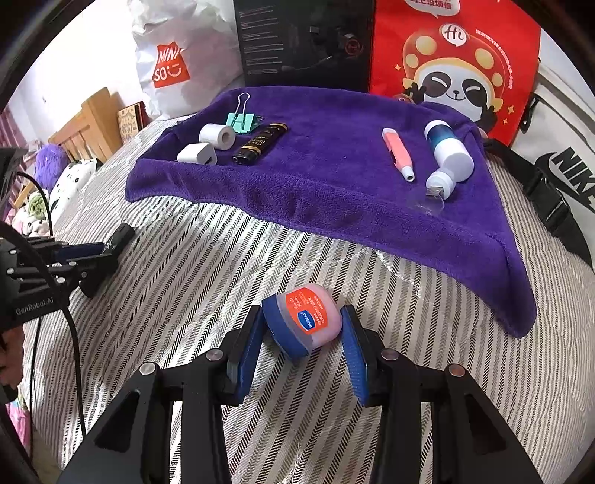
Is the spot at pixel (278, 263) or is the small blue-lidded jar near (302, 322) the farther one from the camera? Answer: the spot at pixel (278, 263)
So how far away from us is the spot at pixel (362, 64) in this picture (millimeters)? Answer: 227 mm
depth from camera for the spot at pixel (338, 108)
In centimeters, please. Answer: 24.9 cm
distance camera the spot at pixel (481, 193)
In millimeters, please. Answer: 142 mm
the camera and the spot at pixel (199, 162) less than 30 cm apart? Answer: yes
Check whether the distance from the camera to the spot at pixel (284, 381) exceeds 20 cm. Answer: no
